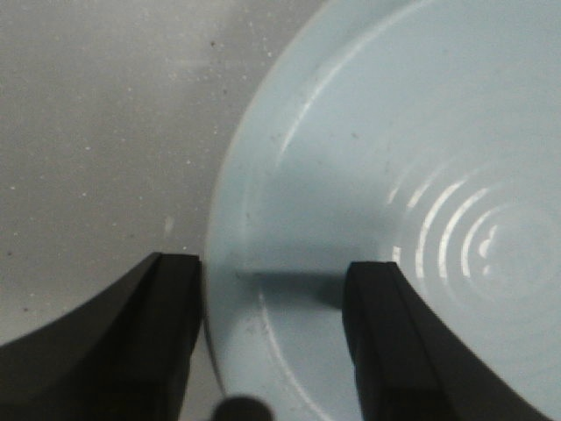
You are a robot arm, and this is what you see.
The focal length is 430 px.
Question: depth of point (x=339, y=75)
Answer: I'd say 0.117 m.

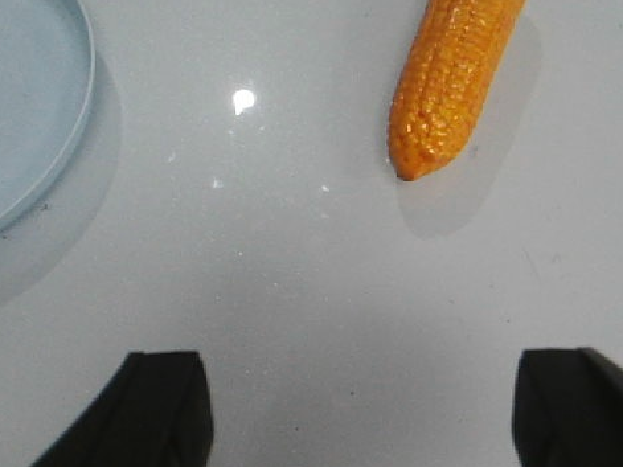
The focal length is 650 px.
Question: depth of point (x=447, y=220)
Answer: I'd say 0.293 m.

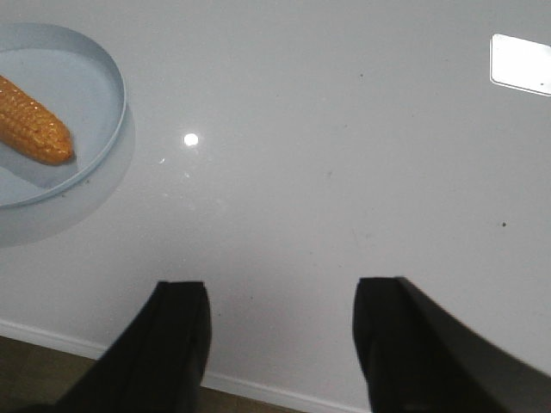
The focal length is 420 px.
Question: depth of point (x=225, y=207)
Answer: I'd say 0.345 m.

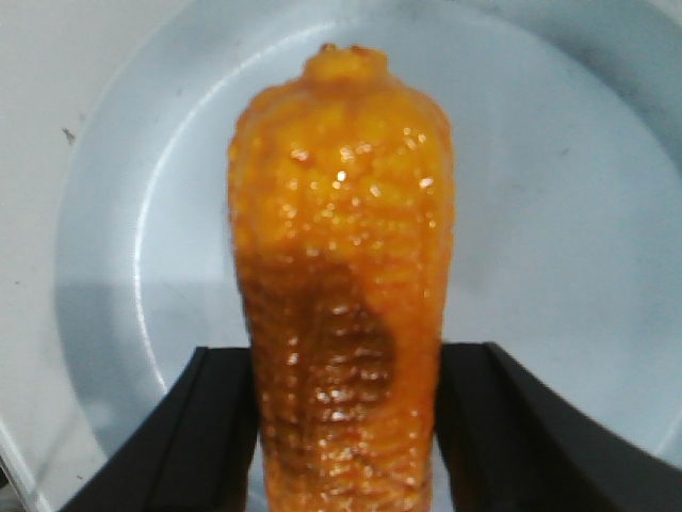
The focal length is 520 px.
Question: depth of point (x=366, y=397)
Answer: I'd say 0.094 m.

